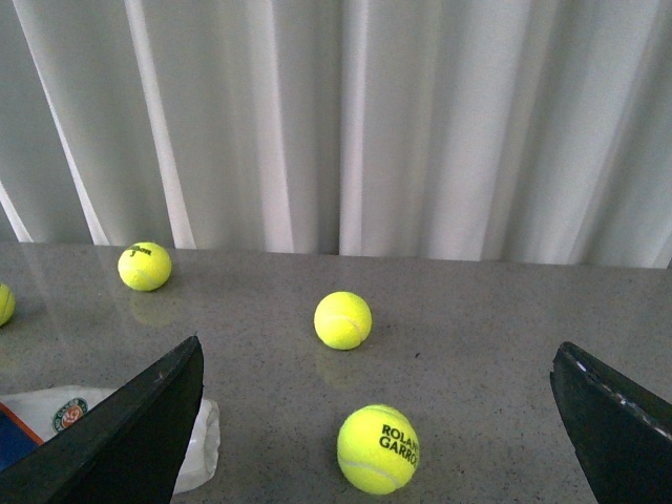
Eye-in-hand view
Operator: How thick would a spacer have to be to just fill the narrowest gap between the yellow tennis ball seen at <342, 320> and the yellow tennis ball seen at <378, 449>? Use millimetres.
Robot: 130
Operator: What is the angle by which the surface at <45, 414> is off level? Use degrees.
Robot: 18
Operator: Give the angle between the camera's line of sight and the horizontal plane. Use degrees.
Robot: 29
